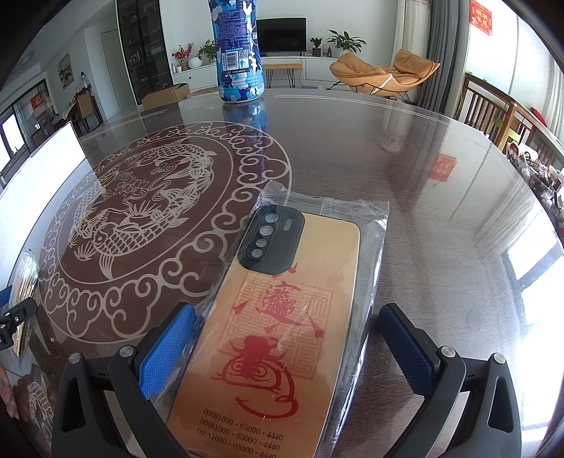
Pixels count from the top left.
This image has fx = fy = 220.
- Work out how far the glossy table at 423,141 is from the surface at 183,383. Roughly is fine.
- 38 cm
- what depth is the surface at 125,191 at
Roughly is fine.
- 20 cm
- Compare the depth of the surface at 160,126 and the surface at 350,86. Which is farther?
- the surface at 350,86
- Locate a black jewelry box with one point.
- I'd need a view that shows the black jewelry box, and this one doesn't.
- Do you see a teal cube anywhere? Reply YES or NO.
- NO
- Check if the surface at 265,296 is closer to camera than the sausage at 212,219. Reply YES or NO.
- I'd need a view that shows the sausage, and this one doesn't.
